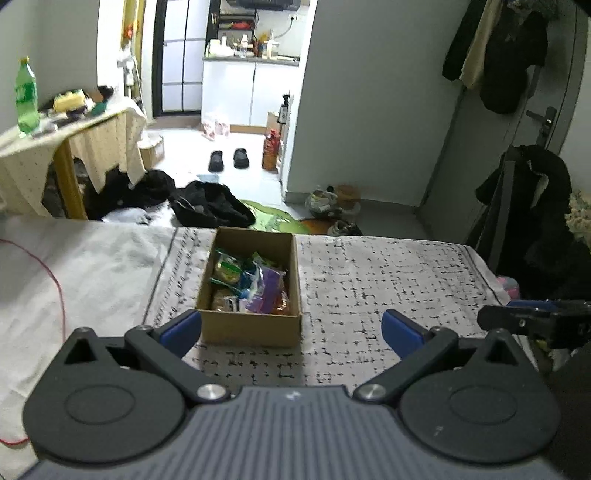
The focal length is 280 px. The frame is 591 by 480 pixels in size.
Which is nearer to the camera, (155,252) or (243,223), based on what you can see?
(155,252)

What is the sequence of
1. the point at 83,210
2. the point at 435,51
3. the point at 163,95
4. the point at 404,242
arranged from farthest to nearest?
1. the point at 163,95
2. the point at 435,51
3. the point at 83,210
4. the point at 404,242

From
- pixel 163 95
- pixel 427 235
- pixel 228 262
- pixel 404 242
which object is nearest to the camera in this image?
pixel 228 262

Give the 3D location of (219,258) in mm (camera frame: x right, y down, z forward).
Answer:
(-131, 23, 486)

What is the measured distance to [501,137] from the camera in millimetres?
940

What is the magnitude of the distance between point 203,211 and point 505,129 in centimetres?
144.2

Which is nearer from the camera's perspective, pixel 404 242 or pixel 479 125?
pixel 404 242

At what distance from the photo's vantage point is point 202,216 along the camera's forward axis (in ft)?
3.578

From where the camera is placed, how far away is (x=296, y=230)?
142.9 cm

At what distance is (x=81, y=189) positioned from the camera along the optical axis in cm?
120.9

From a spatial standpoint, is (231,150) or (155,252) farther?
(231,150)

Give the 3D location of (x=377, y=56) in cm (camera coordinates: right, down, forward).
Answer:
(42.7, -94.9, 108.5)

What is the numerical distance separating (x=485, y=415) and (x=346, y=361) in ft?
1.367

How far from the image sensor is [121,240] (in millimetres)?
561

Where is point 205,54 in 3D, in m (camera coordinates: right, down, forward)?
(-0.832, -1.848, 2.080)

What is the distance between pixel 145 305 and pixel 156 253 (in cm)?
14.4

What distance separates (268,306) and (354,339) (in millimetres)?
169

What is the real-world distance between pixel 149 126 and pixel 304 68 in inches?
83.72

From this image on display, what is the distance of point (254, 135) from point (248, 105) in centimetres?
30.2

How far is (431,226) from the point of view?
1567mm

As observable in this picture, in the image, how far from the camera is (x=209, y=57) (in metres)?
1.934

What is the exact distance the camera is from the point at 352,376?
40.6 cm

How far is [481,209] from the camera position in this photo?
1126 millimetres
